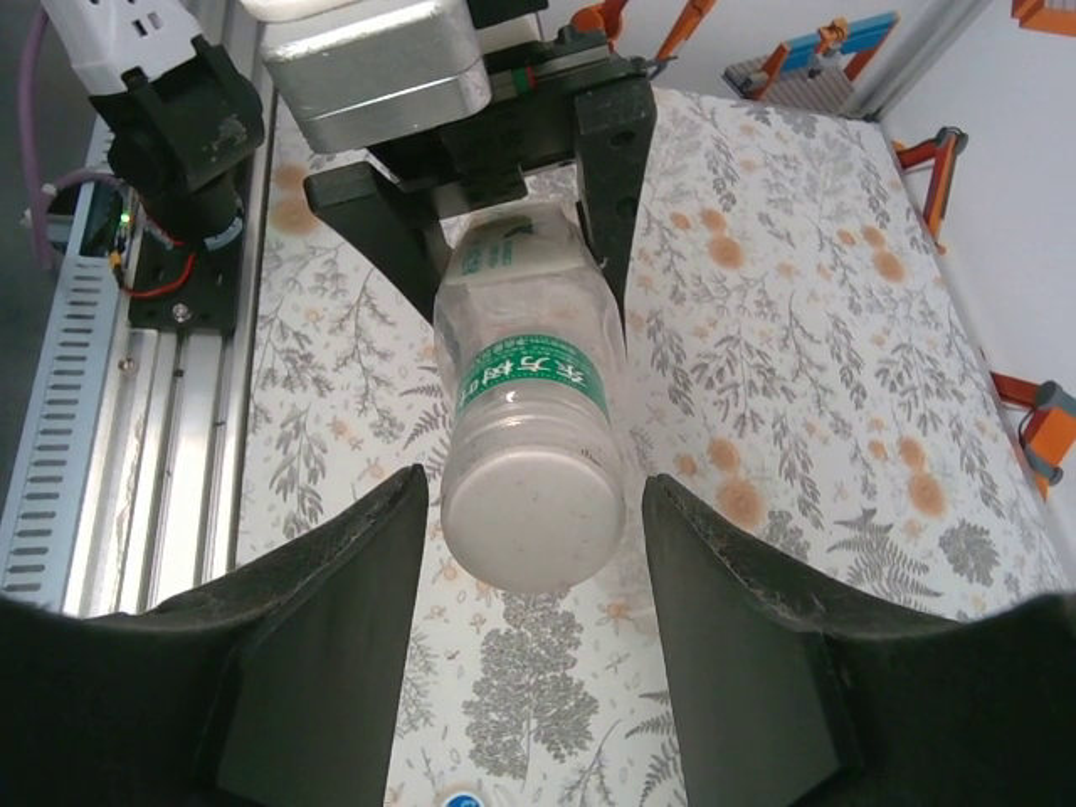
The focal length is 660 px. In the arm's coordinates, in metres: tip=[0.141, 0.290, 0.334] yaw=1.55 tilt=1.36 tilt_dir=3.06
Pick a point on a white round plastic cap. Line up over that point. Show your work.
White round plastic cap: pixel (532, 520)
Going straight down, the gripper lands at: (533, 485)
Gap right in the picture ≈ -0.002 m
Gap up in the picture ≈ -0.011 m
Picture right, in the arm's axes = (cos(yaw), sin(yaw)) = (cos(1.55), sin(1.55)) = (0.021, 1.000)
Picture up, in the arm's axes = (-sin(yaw), cos(yaw)) = (-1.000, 0.021)
Move = gap right * picture right + gap up * picture up = -0.002 * (0.021, 1.000) + (-0.011) * (-1.000, 0.021) = (0.011, -0.002) m
New position = tip + move = (0.141, 0.290) + (0.011, -0.002) = (0.152, 0.288) m
Distance to move = sqrt(0.011^2 + (-0.002)^2) = 0.011 m
Already lined up (within 0.02 m)? 0.011 < 0.02, so yes
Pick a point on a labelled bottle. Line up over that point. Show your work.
Labelled bottle: pixel (528, 332)
Going straight down, the gripper lands at: (533, 485)
Gap right in the picture ≈ 0.002 m
Gap up in the picture ≈ 0.051 m
Picture right, in the arm's axes = (cos(yaw), sin(yaw)) = (cos(1.55), sin(1.55)) = (0.021, 1.000)
Picture up, in the arm's axes = (-sin(yaw), cos(yaw)) = (-1.000, 0.021)
Move = gap right * picture right + gap up * picture up = 0.002 * (0.021, 1.000) + 0.051 * (-1.000, 0.021) = (-0.051, 0.003) m
New position = tip + move = (0.141, 0.290) + (-0.051, 0.003) = (0.090, 0.293) m
Distance to move = sqrt((-0.051)^2 + 0.003^2) = 0.051 m
Already lined up (within 0.02 m)? 0.051 >= 0.02, so no
